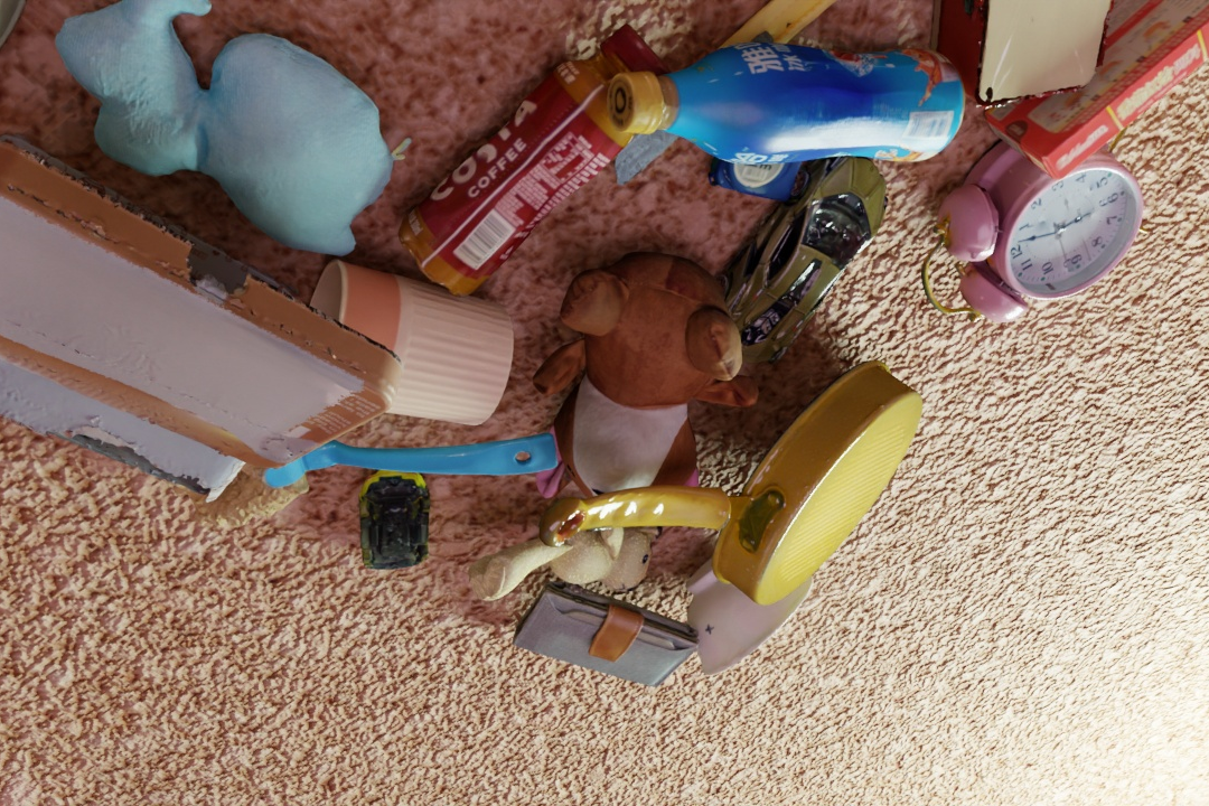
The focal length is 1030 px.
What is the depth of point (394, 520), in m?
0.713
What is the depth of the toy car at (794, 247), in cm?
68.0
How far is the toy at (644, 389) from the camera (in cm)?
67.2
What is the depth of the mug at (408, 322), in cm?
62.7
